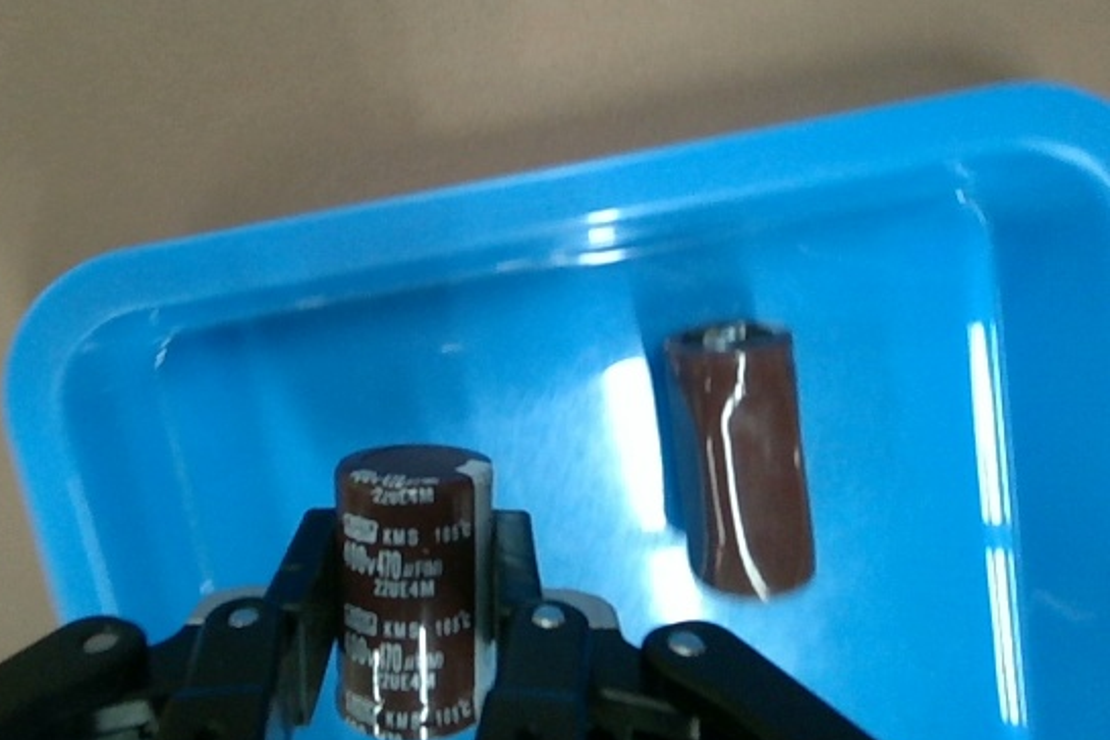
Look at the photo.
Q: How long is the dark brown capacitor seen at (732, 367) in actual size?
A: 65 mm
